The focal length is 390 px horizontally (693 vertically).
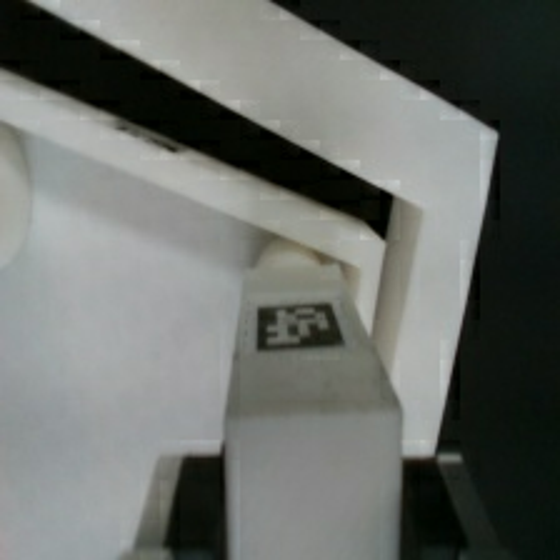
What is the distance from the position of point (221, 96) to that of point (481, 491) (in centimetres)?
14.5

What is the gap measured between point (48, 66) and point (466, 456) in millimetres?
188

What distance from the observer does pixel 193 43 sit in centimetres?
12.0

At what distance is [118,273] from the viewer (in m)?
0.152

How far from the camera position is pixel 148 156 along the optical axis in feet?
0.411

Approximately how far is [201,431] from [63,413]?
0.176 ft

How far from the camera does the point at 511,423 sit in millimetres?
171

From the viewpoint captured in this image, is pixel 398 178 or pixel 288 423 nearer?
pixel 288 423

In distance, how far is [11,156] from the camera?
13.9cm

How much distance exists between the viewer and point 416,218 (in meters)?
0.134

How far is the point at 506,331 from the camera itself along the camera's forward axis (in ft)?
0.544

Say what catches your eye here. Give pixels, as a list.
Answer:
- held leg [306, 401]

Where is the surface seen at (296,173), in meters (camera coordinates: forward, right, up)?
(0.154, 0.005, 0.022)

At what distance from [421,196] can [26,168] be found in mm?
140

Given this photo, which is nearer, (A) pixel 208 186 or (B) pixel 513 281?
(A) pixel 208 186

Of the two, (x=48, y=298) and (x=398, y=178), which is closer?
(x=398, y=178)

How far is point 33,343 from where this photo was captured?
0.503 feet

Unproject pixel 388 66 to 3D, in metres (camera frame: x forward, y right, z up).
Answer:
(0.150, 0.040, 0.045)
